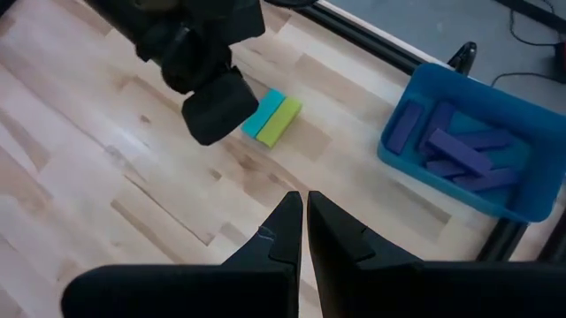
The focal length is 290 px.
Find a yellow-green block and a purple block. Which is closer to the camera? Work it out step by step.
Yellow-green block: pixel (270, 133), depth ≈ 39.8 cm
Purple block: pixel (469, 158), depth ≈ 35.0 cm
Compare the depths: 35.0 < 39.8
Answer: purple block
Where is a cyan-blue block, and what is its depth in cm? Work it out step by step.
Location: (274, 98)
Edge pixels: (246, 134), (278, 92)
Size in the image = sqrt((278 - 246)^2 + (134 - 92)^2) = 53 px
Actual size ≈ 7.6 cm
Depth = focal length * actual size / size in the image = 290 * 7.6 / 53 = 41.6 cm
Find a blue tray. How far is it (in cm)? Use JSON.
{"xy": [488, 107], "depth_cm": 35.3}
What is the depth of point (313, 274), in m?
0.364
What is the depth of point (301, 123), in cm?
41.1
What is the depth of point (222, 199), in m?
0.398
